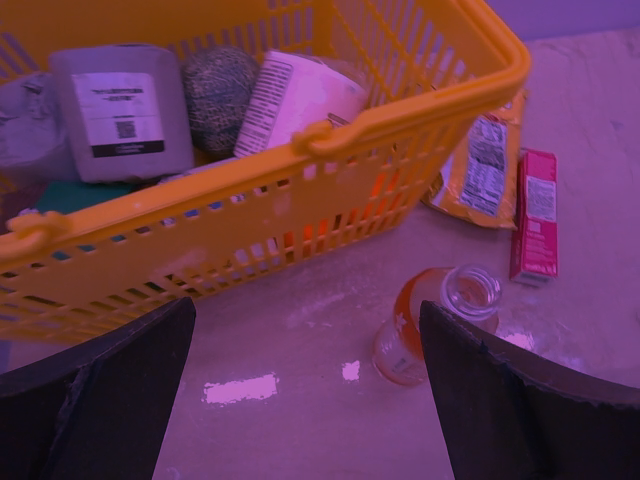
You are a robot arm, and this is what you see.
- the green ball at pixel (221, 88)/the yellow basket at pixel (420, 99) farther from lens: the green ball
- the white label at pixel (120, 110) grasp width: 6.0cm
